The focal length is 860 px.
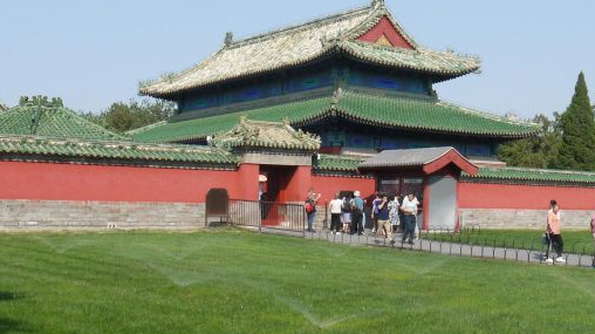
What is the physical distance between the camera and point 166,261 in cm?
1862

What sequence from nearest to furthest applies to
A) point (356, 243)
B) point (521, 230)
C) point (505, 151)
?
point (356, 243)
point (521, 230)
point (505, 151)

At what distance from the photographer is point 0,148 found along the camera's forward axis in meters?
27.0

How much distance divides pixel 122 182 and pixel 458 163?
12.3 metres

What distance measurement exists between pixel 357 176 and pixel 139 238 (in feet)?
39.4

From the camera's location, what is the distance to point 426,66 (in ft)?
139

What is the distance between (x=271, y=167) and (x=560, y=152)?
1189 inches

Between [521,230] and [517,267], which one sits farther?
[521,230]

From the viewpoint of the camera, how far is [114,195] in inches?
1157

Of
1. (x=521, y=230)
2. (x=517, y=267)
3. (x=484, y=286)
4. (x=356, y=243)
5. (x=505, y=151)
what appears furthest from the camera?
(x=505, y=151)

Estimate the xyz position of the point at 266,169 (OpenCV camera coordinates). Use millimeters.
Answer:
(-1237, 94, 34267)

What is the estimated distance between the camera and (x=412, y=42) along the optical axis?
44.3m

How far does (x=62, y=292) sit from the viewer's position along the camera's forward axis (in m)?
13.4

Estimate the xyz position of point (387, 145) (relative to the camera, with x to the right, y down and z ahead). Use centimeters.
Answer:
(405, -95, 3899)

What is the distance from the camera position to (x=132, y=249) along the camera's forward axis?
21768 mm

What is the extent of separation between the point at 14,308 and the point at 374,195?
79.7ft

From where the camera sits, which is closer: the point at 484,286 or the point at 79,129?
the point at 484,286

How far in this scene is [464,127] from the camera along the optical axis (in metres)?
40.7

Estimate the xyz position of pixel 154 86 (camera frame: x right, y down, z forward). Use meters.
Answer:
(-8.44, -4.75, 50.56)

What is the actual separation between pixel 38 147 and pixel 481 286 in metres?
17.0

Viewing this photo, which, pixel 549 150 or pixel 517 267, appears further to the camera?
pixel 549 150

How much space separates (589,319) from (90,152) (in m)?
20.1

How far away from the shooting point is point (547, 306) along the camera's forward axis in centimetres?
1350
